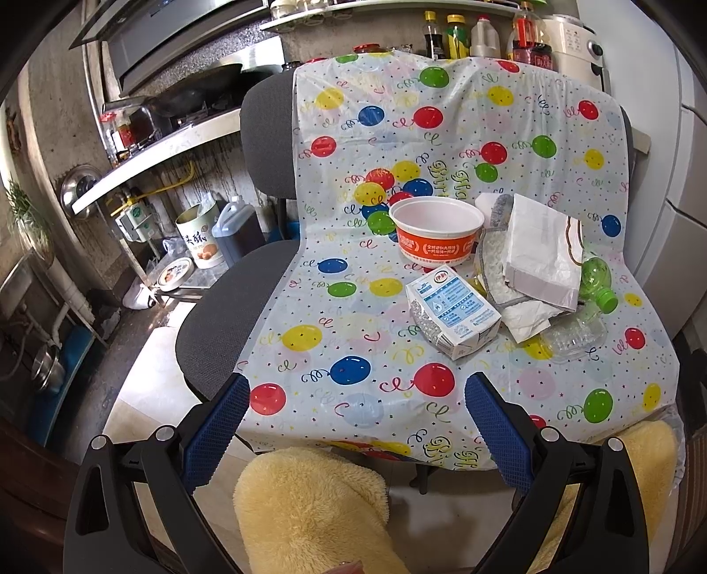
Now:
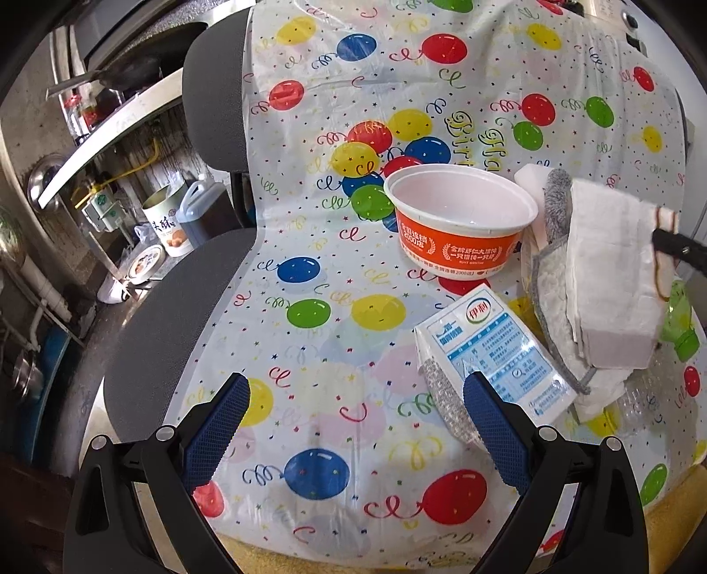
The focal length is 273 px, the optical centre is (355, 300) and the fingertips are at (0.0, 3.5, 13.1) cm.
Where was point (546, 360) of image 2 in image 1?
[481, 300]
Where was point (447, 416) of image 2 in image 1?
[425, 330]
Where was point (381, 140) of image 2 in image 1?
[387, 181]
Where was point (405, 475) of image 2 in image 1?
[403, 366]
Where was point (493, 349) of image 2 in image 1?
[449, 295]
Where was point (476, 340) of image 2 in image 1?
[439, 291]
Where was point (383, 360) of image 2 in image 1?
[389, 310]
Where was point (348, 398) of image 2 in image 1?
[369, 330]
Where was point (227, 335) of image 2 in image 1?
[287, 303]
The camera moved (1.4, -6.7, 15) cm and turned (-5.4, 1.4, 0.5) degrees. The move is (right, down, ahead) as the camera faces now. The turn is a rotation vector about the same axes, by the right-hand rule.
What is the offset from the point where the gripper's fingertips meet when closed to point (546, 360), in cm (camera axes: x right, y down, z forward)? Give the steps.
Match in image 1: (481, 300)
Lens distortion: too large to triangulate
Depth ≈ 13.9 cm
Right of the camera ≈ 12.1 cm
Down from the camera ≈ 3.8 cm
Offset = (right, down, depth) − fingertips = (12.1, 3.8, 13.9) − (0.0, 3.5, 13.1) = (12.1, 0.3, 0.8) cm
Between the fingers? no
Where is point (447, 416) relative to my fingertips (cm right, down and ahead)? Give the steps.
Match in image 1: (425, 330)
Lens distortion: too large to triangulate
Depth ≈ 14.9 cm
Right of the camera ≈ 5.6 cm
Down from the camera ≈ 7.1 cm
Offset = (right, down, depth) − fingertips = (5.6, 7.1, 14.9) − (0.0, 3.5, 13.1) = (5.6, 3.6, 1.8) cm
Between the fingers? no
